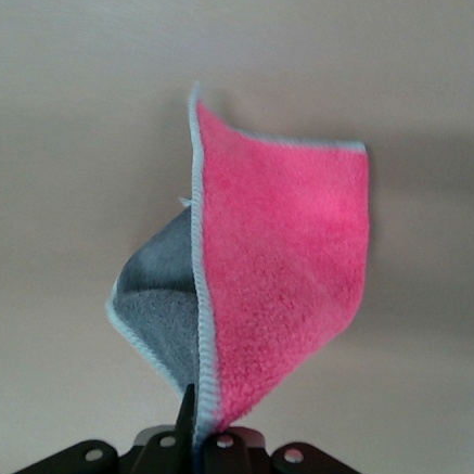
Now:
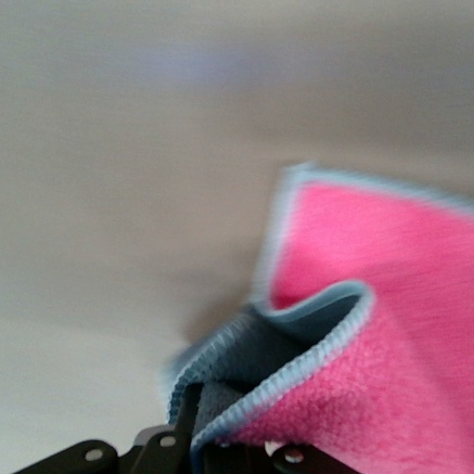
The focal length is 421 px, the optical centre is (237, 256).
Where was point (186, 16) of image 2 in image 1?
[440, 37]
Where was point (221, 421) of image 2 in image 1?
moved
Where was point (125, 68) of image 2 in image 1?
[389, 70]
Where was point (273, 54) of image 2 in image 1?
out of view
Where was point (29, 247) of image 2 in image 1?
hidden
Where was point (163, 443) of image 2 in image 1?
on the gripper
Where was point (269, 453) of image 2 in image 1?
on the gripper
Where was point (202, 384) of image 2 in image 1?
on the gripper
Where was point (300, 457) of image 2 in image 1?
on the gripper
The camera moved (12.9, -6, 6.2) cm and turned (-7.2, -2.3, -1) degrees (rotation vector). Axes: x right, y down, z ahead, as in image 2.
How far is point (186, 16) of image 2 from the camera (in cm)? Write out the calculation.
Same point in image 1: (440, 37)
Lens distortion: small
With the camera's turn undone = (440, 37) rotated by (7.2, 2.3, 1) degrees = (483, -37)
Disparity in x = 483 - 186 = 297 px
Pixels from centre = 483 - 237 = 246 px
Depth = (focal length * move right - pixels from centre * move ahead) / disparity = (421 * 12.9 - 246 * 6.2) / 297 = (5430.9 - 1525.2) / 297 = 3905.7 / 297 = 13.2 cm
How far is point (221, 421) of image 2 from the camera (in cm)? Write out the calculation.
Same point in image 1: it moved, so can't triangulate
Depth by eye: about 11.4 cm
